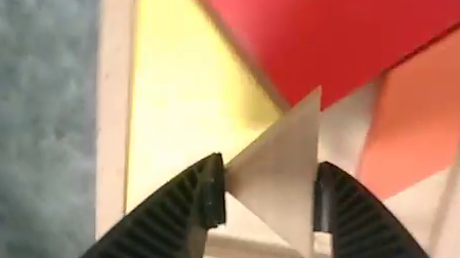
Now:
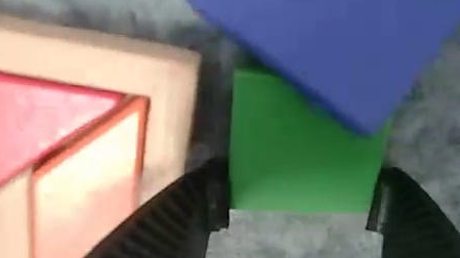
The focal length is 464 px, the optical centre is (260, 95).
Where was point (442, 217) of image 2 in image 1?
on the gripper
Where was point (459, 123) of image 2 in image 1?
out of view
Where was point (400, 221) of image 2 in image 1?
on the gripper
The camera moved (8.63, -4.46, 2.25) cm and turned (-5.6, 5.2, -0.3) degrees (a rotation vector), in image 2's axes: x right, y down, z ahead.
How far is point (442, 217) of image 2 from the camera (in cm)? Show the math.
Match in image 1: it moves with the camera, so can't triangulate
Depth by eye ≈ 9.9 cm
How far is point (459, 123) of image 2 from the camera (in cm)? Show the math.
Match in image 1: out of view, so can't triangulate
Depth by eye ≈ 11.2 cm
